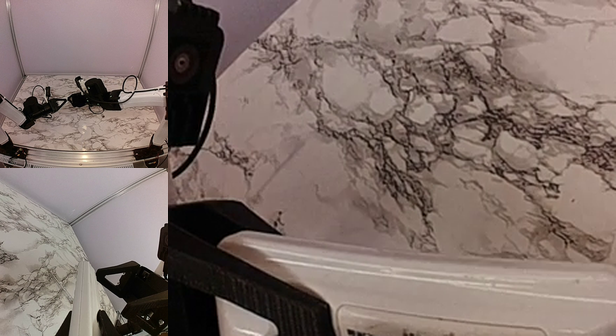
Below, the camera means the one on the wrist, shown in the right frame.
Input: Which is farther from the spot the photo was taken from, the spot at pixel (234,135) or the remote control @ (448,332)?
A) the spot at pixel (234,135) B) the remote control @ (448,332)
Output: A
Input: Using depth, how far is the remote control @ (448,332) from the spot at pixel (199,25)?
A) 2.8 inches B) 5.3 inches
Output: B
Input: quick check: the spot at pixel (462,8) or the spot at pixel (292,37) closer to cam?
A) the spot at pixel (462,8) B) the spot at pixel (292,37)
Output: A
